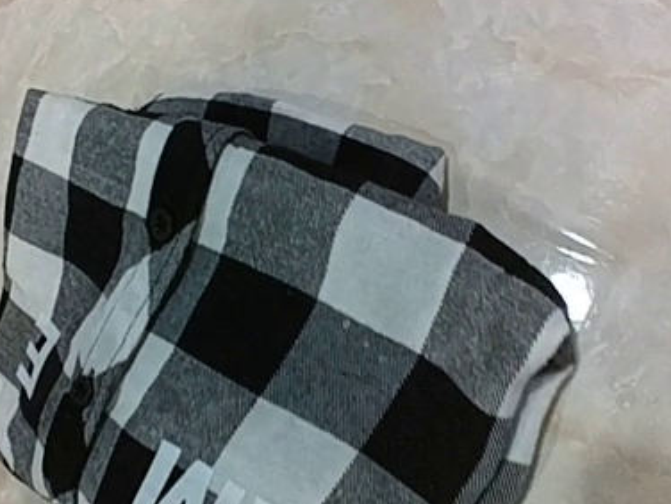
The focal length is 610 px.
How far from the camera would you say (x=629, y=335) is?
7.65 inches

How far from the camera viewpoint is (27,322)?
265 millimetres

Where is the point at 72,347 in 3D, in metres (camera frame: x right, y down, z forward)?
(-0.105, 0.039, 0.227)

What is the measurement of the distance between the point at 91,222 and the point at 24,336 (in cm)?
7.7

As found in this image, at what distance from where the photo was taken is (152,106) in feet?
0.978

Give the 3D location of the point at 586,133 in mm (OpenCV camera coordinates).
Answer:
(95, -44, 215)

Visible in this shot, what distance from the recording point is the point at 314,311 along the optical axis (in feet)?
0.643

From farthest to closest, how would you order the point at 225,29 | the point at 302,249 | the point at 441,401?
the point at 225,29, the point at 302,249, the point at 441,401

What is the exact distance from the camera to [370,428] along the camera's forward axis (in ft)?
0.609

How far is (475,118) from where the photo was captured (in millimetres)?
235

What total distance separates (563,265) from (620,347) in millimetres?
36

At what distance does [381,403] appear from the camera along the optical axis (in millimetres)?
186

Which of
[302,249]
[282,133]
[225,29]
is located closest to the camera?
[302,249]

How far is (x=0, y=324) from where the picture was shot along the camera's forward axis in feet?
0.898

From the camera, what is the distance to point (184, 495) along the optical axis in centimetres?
19.2

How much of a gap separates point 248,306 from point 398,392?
0.058 meters

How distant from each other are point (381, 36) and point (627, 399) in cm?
17.9

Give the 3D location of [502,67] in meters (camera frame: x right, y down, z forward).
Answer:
(0.069, -0.074, 0.234)

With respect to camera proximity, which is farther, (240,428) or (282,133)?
(282,133)

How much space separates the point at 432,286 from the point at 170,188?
0.101 m

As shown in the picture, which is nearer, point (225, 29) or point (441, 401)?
point (441, 401)

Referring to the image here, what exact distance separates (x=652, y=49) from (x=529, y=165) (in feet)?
0.231

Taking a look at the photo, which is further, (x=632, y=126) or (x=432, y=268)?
(x=632, y=126)
